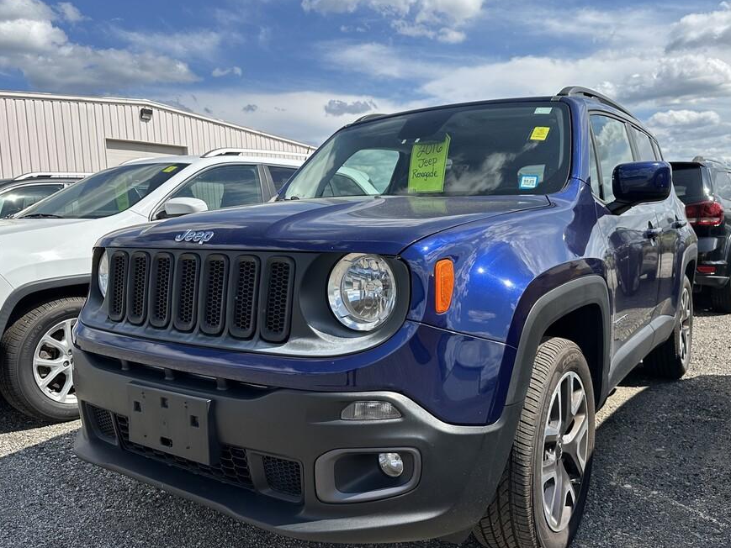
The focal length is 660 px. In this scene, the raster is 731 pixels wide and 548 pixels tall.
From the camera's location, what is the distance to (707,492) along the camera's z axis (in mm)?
3018

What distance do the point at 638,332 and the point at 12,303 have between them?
11.6 feet

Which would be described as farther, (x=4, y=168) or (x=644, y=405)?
(x=4, y=168)

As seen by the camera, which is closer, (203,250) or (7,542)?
(203,250)

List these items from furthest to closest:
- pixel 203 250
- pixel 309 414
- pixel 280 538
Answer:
pixel 280 538
pixel 203 250
pixel 309 414

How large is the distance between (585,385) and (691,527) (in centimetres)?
77

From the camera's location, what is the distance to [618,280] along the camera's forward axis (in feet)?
10.0

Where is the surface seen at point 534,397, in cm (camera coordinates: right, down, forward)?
(57, 41, 220)

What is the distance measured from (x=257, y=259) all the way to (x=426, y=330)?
0.61 metres

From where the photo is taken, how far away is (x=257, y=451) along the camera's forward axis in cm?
199

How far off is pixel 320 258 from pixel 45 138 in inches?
673

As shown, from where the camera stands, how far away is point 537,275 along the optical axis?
2.20 metres

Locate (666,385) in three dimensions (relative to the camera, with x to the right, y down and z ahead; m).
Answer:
(2.20, 0.82, 4.80)

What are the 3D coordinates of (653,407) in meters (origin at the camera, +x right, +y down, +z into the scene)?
(1.88, 0.87, 4.29)

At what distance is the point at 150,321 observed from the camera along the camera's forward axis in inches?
95.0

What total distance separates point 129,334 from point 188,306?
30 cm

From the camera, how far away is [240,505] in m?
2.05

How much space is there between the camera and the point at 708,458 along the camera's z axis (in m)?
3.42

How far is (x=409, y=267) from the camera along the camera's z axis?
191 centimetres

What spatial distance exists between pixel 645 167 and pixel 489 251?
4.19ft

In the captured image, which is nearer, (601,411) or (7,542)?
(7,542)

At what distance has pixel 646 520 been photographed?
9.09 ft

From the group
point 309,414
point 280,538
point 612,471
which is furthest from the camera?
point 612,471
